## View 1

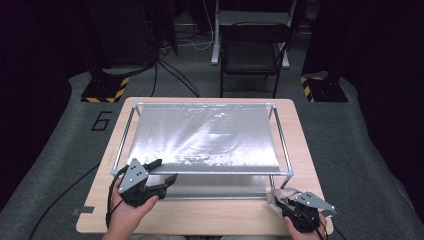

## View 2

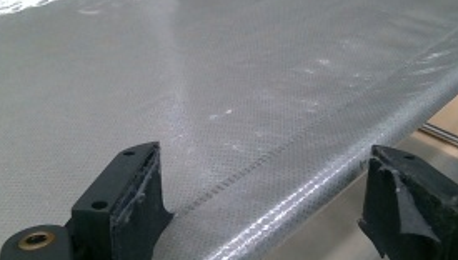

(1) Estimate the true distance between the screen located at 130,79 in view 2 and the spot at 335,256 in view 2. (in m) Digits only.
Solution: 0.211
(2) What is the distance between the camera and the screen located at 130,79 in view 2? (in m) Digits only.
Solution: 0.221
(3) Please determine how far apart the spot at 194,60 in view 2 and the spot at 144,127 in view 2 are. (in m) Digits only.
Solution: 0.068
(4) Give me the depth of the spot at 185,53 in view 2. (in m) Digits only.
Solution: 0.240
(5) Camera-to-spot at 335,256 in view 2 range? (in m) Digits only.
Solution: 0.291
